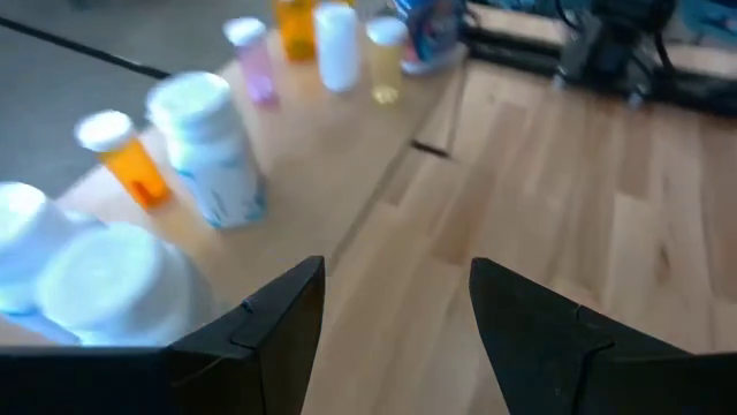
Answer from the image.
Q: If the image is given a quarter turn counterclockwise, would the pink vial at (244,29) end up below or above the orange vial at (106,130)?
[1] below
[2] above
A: [2]
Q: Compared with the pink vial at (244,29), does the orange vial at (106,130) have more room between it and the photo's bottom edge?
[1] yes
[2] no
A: [2]
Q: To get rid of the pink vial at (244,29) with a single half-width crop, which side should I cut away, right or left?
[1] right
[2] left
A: [2]
